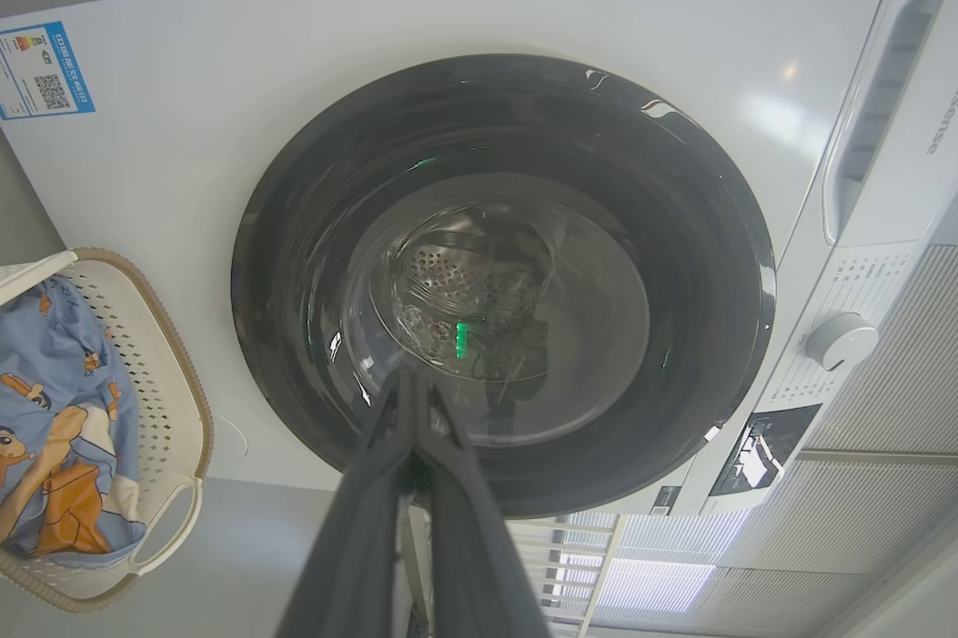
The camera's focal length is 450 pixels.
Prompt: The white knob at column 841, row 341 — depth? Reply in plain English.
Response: The white knob at column 841, row 341 sits 373 mm from the camera.

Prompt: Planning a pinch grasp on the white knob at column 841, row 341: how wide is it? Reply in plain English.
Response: Side to side, the width of the white knob at column 841, row 341 is about 51 mm.

